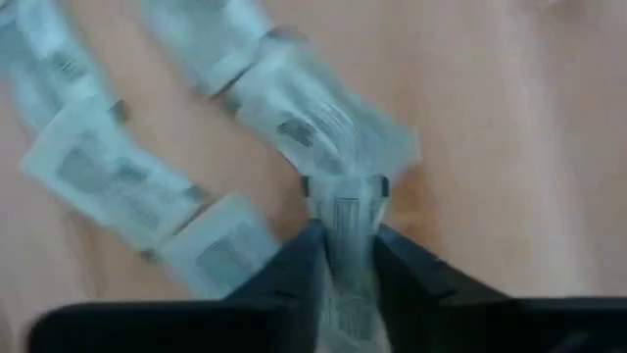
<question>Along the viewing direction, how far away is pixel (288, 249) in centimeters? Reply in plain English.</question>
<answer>Maybe 8.3 cm.</answer>
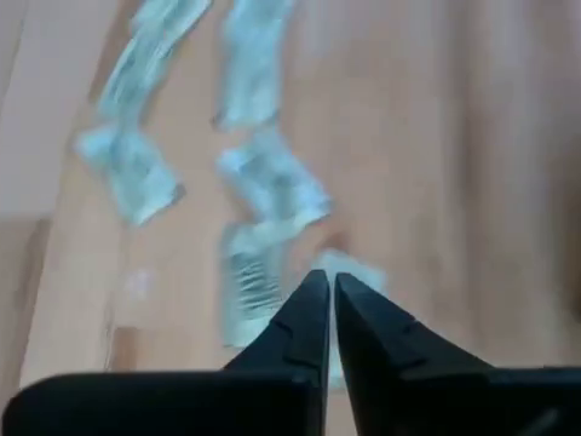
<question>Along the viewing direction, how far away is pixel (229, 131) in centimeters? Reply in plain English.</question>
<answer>Maybe 22.3 cm.</answer>
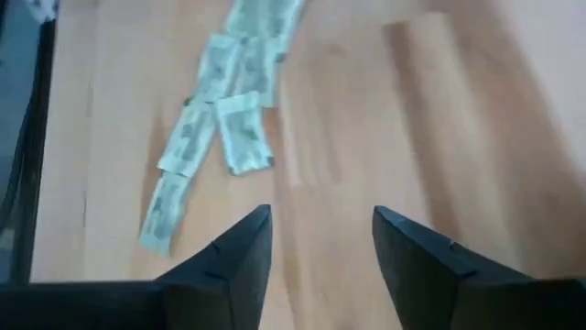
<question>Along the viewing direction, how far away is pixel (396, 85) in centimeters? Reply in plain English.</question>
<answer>Maybe 21.3 cm.</answer>
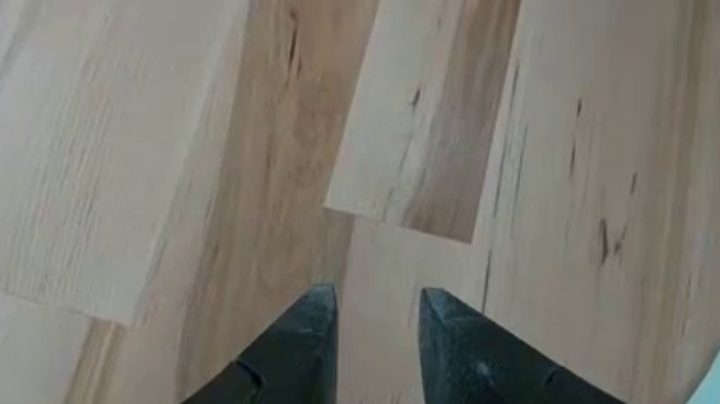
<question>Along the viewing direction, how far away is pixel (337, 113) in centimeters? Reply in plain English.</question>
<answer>Maybe 18.5 cm.</answer>
